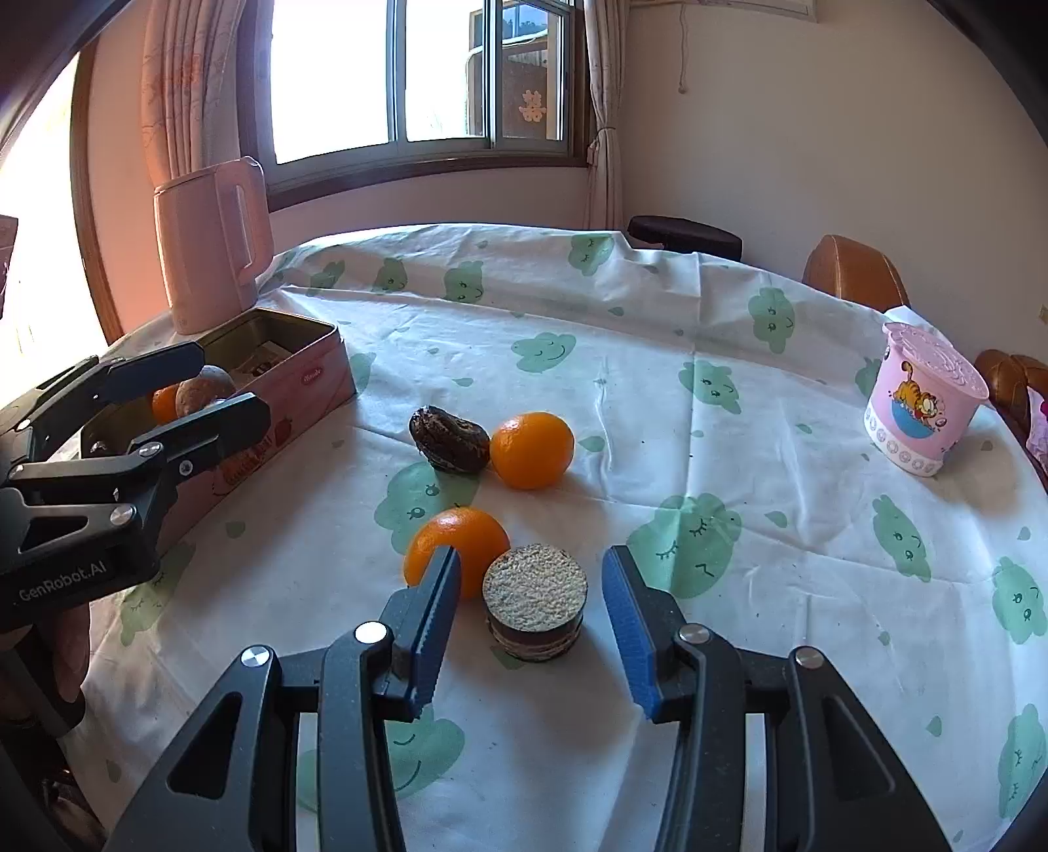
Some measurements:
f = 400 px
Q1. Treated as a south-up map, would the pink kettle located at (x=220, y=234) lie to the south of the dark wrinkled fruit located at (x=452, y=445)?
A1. yes

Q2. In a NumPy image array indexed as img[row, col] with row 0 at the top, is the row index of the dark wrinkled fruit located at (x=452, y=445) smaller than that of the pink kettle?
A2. no

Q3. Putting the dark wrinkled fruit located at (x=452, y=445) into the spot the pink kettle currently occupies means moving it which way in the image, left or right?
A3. left

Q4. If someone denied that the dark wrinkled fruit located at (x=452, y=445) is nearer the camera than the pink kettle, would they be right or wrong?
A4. wrong

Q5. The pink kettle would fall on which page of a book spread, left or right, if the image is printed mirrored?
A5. right

